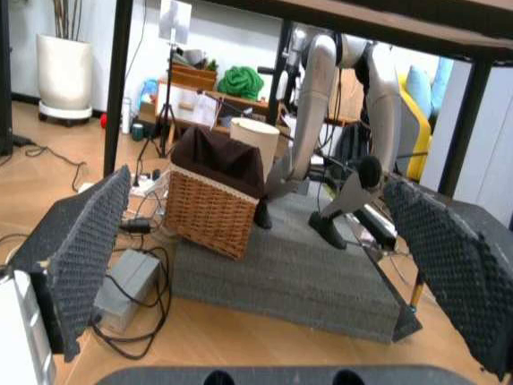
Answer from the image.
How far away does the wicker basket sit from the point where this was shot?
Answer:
0.973 meters from the camera.
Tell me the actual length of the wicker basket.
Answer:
Roughly 0.287 meters.
